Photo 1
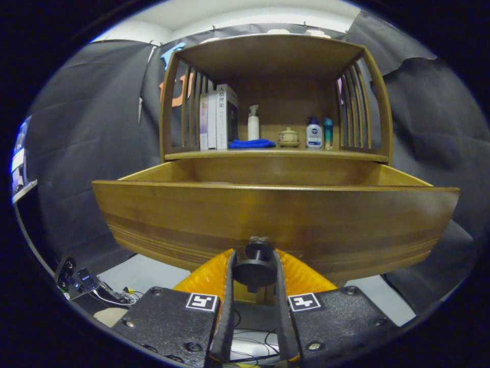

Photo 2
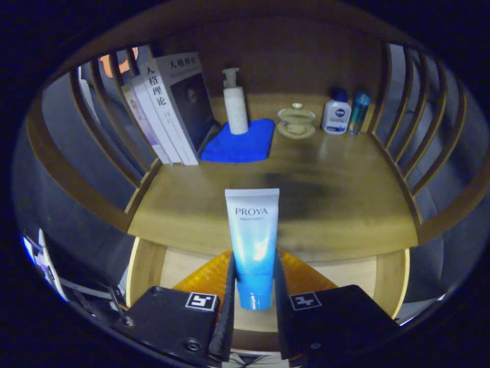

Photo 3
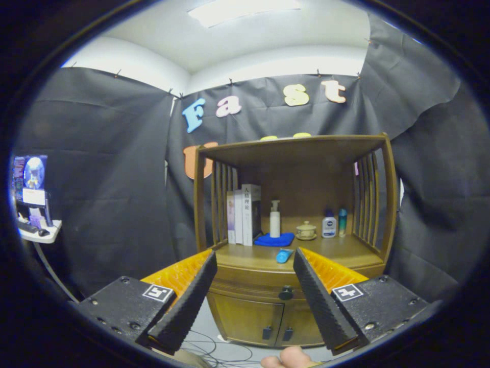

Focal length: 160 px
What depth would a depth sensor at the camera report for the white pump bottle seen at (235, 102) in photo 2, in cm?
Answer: 30.0
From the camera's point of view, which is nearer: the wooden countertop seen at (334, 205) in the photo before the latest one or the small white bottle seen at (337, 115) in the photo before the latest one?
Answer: wooden countertop
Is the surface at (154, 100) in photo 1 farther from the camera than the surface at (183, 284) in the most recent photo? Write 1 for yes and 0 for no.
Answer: 1
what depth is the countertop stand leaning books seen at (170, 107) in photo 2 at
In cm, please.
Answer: 21.7
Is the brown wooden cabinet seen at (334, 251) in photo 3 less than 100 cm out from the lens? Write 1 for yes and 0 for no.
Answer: 1
